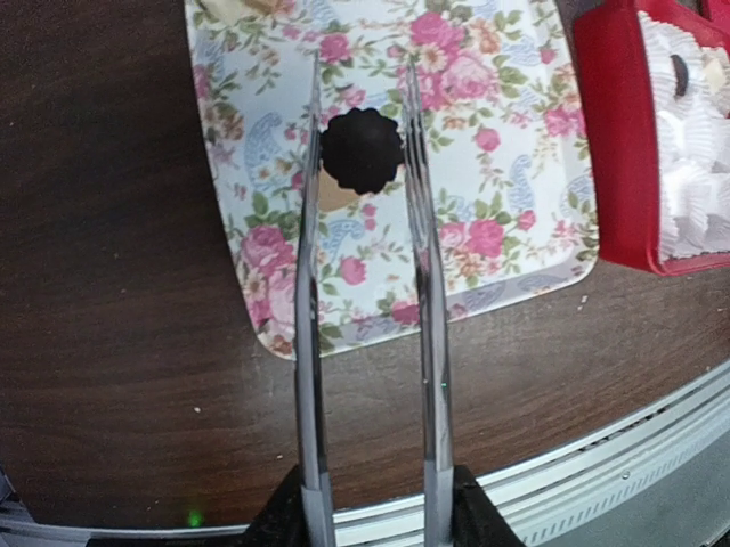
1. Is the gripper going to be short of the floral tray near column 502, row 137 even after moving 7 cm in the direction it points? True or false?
True
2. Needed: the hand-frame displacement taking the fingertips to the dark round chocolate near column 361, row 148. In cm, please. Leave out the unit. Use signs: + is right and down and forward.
[-0.6, -7.8, 6.0]
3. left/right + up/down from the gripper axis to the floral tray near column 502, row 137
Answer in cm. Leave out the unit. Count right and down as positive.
[7.2, -8.1]
